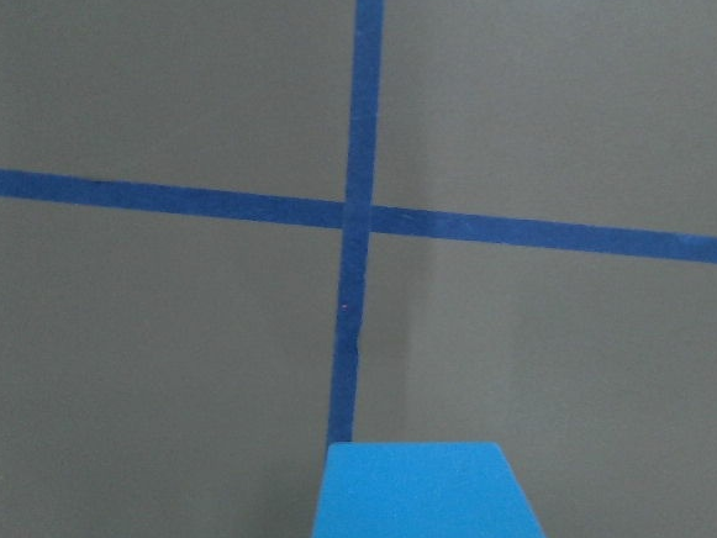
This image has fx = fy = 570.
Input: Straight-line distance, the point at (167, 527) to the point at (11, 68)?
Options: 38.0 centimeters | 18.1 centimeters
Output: 18.1 centimeters
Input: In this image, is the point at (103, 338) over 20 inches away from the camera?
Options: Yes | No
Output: No
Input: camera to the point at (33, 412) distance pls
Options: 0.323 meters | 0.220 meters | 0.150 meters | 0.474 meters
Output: 0.220 meters
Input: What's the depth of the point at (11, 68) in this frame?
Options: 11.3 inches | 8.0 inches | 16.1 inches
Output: 8.0 inches
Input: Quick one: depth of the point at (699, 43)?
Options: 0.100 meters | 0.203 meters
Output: 0.203 meters
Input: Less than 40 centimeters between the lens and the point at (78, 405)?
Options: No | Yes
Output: Yes
